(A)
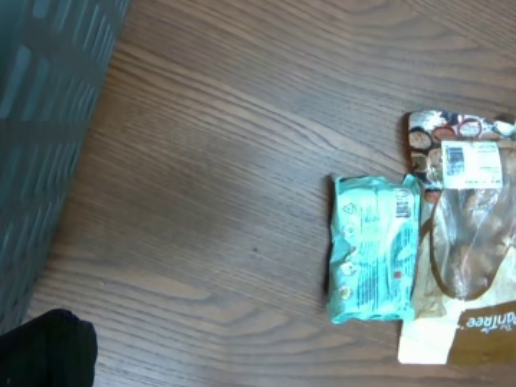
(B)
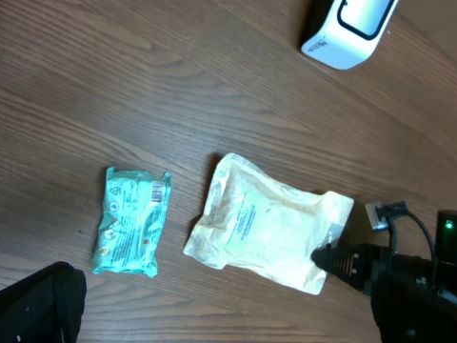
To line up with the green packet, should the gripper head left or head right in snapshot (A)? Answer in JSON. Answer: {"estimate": "right"}
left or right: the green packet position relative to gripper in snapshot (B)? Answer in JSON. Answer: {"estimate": "left"}
